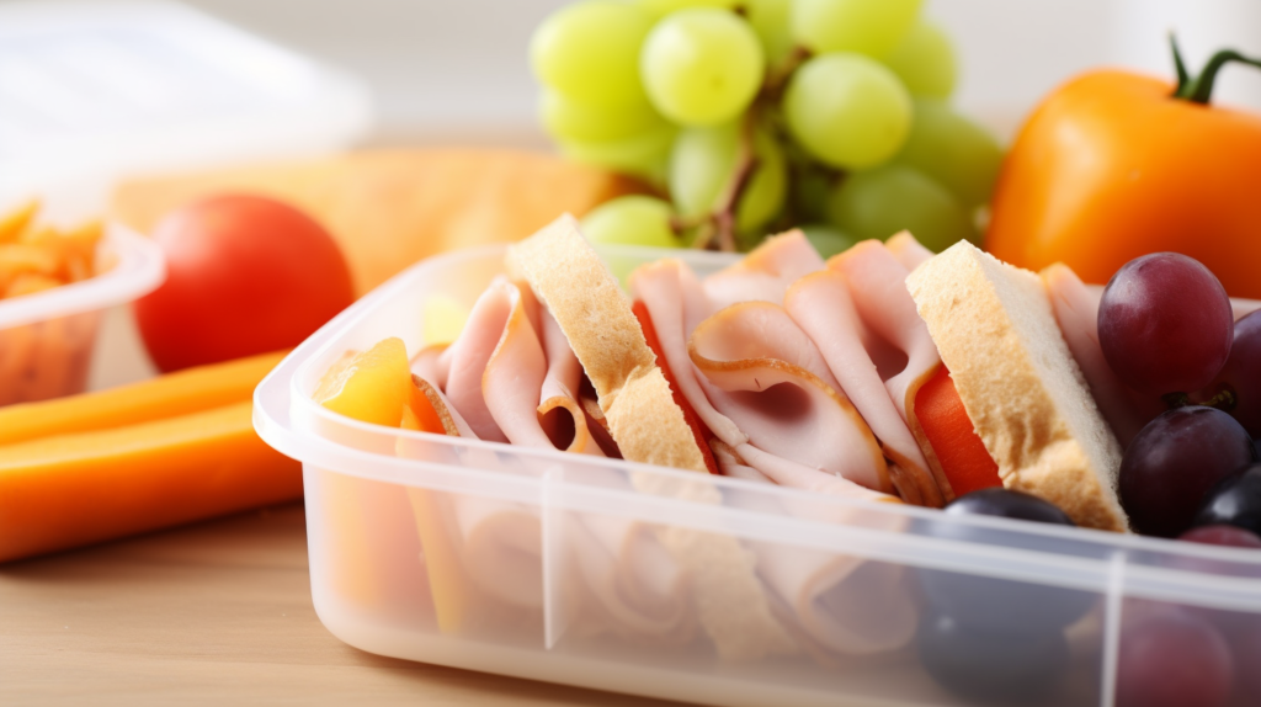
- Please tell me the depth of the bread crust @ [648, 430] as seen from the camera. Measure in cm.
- 28.1 centimetres, roughly.
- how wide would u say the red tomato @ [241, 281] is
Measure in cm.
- Somewhere near 5.4 centimetres.
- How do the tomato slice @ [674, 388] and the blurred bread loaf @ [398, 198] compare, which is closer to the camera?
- It's the tomato slice.
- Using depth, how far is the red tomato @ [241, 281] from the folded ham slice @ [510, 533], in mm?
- They're about 177 millimetres apart.
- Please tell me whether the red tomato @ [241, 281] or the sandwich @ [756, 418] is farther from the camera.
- It's the red tomato.
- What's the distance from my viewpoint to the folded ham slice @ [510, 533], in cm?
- It's roughly 27.7 centimetres from the lens.
